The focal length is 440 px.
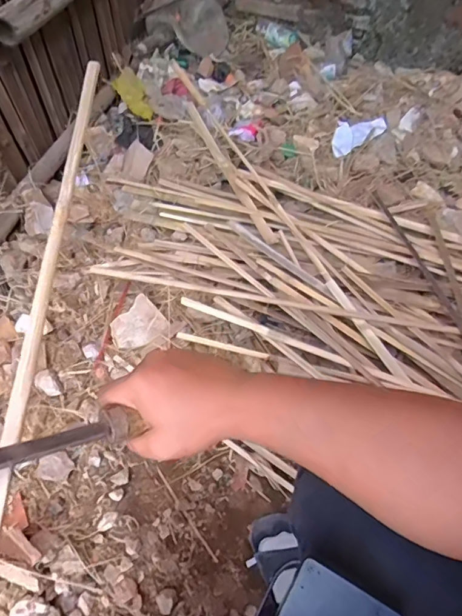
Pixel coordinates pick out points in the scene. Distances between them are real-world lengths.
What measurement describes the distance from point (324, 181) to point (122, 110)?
24.09 inches

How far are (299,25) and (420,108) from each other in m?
0.499

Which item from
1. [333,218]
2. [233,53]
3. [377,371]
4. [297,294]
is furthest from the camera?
[233,53]

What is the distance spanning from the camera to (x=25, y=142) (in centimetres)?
102.2

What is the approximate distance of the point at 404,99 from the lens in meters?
1.292

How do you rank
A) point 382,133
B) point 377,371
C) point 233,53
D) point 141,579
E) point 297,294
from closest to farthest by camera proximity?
point 141,579 → point 377,371 → point 297,294 → point 382,133 → point 233,53

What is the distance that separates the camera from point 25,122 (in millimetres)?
1011

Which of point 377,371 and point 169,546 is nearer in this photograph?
point 169,546

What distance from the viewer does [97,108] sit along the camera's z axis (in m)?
1.214

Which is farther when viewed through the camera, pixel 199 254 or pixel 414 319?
pixel 199 254

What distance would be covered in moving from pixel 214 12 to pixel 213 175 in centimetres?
62.5

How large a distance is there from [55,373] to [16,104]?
611 mm

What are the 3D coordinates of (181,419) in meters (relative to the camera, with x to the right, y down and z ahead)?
(-0.039, 0.089, 0.351)

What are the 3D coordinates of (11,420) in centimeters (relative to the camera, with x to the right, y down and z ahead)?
(-17.2, 8.8, 34.5)

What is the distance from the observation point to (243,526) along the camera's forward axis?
0.728 metres

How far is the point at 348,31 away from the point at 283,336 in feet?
3.731

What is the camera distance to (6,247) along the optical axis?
36.21 inches

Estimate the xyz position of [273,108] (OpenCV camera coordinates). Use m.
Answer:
(0.123, -0.572, 1.262)

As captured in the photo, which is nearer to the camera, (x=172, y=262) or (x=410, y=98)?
(x=172, y=262)

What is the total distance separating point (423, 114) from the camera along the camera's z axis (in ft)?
3.998

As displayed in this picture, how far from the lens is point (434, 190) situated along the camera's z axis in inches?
42.83

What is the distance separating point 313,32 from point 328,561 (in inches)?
60.52

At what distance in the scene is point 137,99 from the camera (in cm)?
122.6
